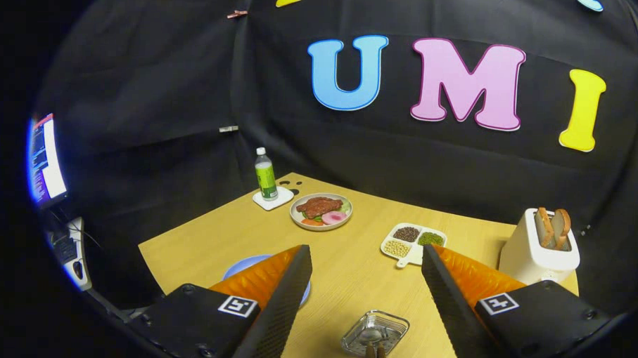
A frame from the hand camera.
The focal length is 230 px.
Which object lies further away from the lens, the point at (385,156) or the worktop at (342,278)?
The point at (385,156) is further.

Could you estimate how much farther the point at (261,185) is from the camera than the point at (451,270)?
That's about 75.1 cm.

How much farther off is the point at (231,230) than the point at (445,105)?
By about 14.1 cm.

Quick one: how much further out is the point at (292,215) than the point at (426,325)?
It's 43.3 cm farther away.

